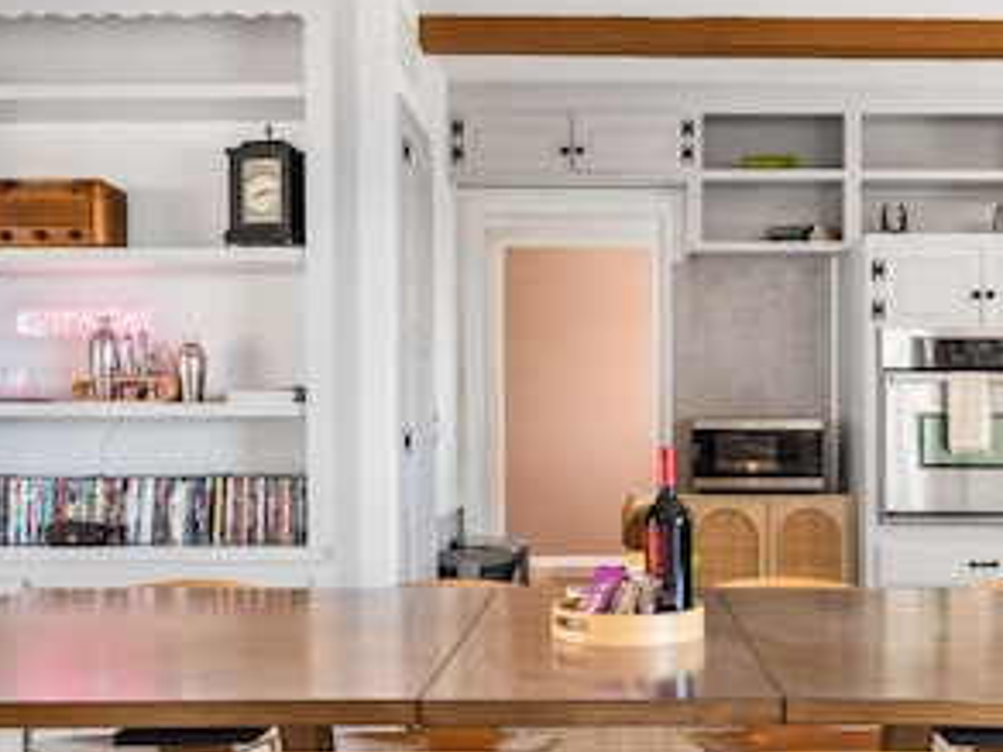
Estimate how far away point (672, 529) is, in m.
2.365
